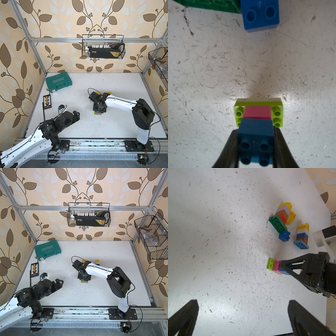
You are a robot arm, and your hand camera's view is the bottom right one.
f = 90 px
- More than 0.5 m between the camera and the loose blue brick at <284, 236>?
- Nope
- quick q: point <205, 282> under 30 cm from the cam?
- Yep
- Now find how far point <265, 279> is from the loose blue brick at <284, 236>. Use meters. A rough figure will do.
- Around 0.15 m
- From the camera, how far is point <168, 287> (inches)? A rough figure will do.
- Around 6 in
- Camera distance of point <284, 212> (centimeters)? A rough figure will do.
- Around 32 cm
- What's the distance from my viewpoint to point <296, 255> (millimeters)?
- Around 410 mm
